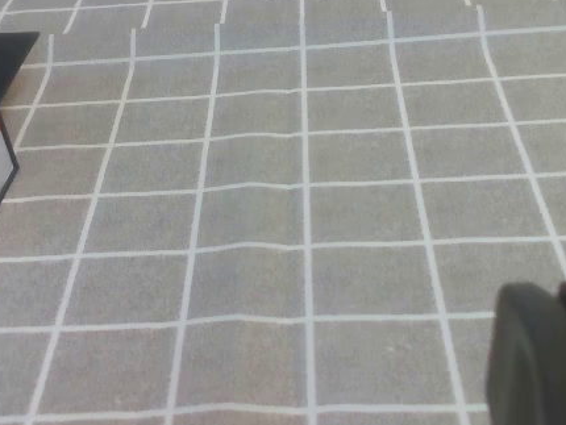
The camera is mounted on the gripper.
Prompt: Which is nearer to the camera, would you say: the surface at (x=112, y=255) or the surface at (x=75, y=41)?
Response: surface at (x=112, y=255)

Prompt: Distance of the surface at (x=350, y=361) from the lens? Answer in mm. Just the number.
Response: 296

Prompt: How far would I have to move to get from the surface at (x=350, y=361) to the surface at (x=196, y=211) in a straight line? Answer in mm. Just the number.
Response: 109

